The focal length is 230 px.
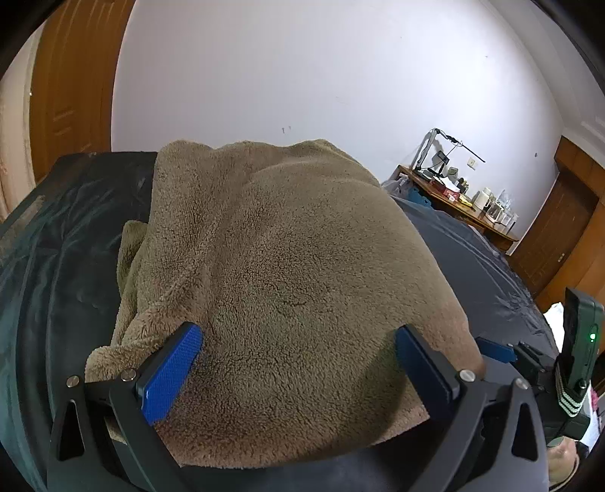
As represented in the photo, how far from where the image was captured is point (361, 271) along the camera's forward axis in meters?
0.122

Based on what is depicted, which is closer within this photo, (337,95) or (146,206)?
(146,206)

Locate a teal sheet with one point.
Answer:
[34,288]

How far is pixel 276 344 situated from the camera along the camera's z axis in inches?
4.08

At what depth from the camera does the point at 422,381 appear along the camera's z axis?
72mm

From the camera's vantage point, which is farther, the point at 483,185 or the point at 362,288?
the point at 483,185

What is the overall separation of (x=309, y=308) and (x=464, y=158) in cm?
220.7

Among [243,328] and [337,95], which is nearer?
[243,328]

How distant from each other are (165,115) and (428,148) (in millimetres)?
1930

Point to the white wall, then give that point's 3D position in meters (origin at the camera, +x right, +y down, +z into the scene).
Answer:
(321, 76), at (0.144, -1.139, 1.110)

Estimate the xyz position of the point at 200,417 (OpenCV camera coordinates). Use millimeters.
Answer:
(-45, 73, 80)

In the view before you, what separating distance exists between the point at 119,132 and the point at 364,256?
187.5 centimetres

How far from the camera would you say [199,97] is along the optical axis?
43.09 inches

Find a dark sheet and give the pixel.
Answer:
[488, 273]

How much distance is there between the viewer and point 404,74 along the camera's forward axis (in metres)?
1.090

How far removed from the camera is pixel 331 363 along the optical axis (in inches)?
3.88

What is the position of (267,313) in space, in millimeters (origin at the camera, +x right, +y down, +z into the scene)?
(-16, 27, 111)

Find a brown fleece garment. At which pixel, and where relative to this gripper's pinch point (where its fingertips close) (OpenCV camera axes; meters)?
[287, 288], offset (-0.005, -0.020, -0.013)

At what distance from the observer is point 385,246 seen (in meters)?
0.129

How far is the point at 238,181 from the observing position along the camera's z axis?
0.154m

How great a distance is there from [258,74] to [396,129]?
1.028 meters
